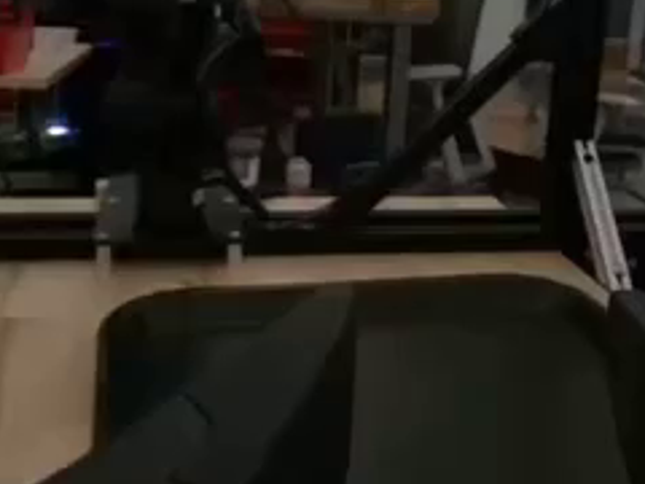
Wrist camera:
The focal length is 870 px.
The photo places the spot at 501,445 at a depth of 19.3 inches.
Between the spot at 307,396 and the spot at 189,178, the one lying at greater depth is the spot at 189,178.
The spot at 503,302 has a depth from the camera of 27.7 inches.
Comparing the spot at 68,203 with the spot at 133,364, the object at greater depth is the spot at 68,203.
